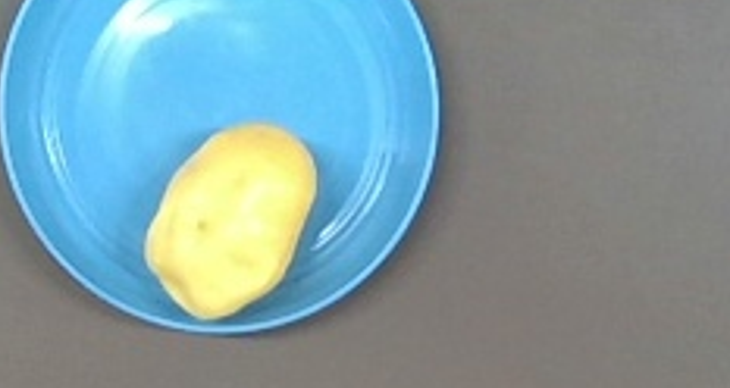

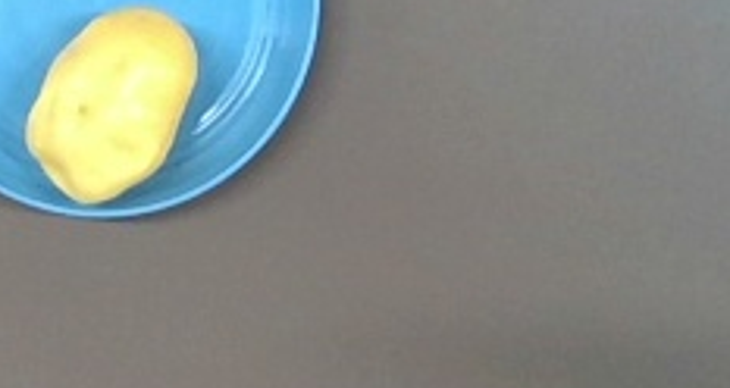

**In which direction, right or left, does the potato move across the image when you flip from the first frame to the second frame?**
Left.

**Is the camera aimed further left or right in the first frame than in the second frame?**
Left.

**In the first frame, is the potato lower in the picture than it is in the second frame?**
Yes.

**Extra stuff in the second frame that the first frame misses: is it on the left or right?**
Right.

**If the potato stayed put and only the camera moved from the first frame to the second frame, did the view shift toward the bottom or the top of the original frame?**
The bottom.

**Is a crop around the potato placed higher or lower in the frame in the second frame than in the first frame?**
Higher.

